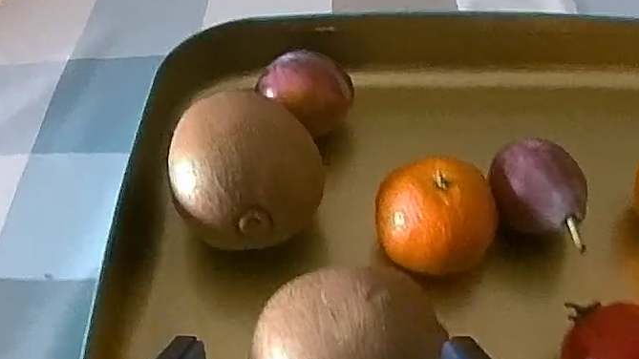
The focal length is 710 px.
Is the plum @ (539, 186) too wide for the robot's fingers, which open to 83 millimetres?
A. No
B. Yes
A. No
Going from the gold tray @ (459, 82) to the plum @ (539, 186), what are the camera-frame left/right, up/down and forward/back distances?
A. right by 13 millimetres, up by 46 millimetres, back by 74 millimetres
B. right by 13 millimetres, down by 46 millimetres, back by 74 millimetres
B. right by 13 millimetres, down by 46 millimetres, back by 74 millimetres
